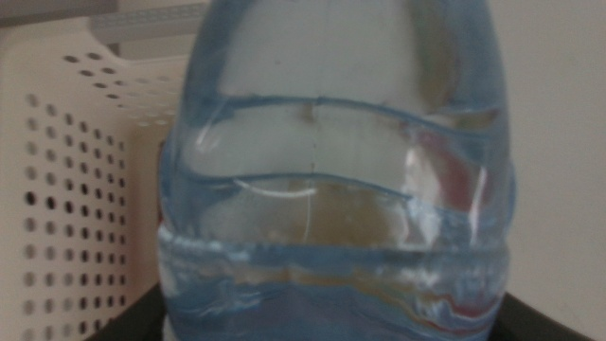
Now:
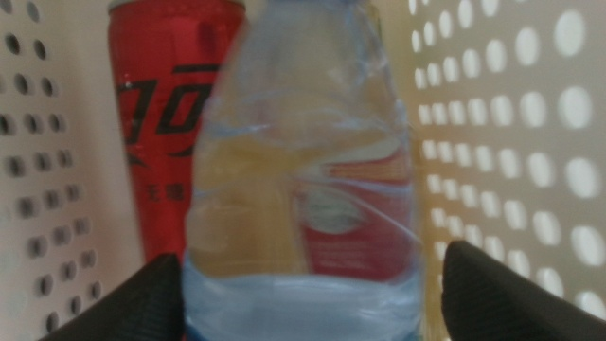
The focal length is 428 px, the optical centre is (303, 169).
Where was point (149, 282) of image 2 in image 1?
on the gripper
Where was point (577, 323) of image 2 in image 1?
on the gripper
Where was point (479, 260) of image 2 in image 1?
on the gripper
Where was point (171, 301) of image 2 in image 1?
on the gripper
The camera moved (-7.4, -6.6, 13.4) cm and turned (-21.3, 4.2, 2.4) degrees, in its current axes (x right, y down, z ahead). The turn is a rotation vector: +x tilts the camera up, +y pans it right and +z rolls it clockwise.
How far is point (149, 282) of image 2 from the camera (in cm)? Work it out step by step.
Match in image 1: it moves with the camera, so can't triangulate
Depth ≈ 9.8 cm
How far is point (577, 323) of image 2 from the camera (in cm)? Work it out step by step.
Match in image 1: it moves with the camera, so can't triangulate
Depth ≈ 7.6 cm
